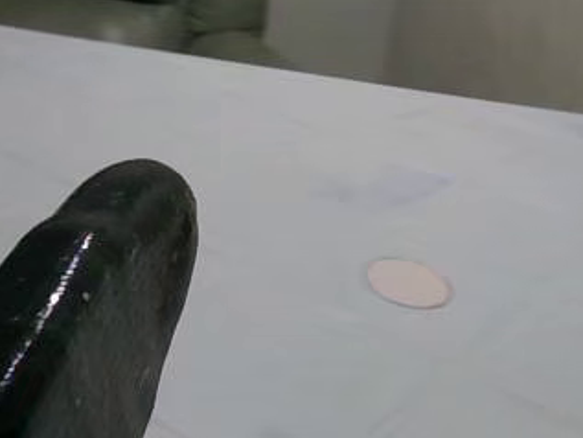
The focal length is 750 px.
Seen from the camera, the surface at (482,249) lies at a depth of 0.456 m.
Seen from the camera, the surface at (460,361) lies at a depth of 0.349 m.
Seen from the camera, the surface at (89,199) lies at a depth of 0.087 m.
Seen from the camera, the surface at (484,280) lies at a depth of 0.420 m.
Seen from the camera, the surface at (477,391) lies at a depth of 0.332 m.
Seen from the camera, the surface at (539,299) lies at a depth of 0.414 m.
